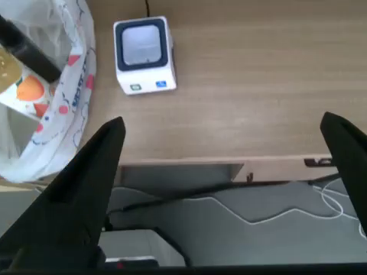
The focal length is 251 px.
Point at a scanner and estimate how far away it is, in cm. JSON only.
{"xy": [144, 52], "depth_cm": 41.0}
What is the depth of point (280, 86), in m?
0.442
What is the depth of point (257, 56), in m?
0.461
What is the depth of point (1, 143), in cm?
39.8
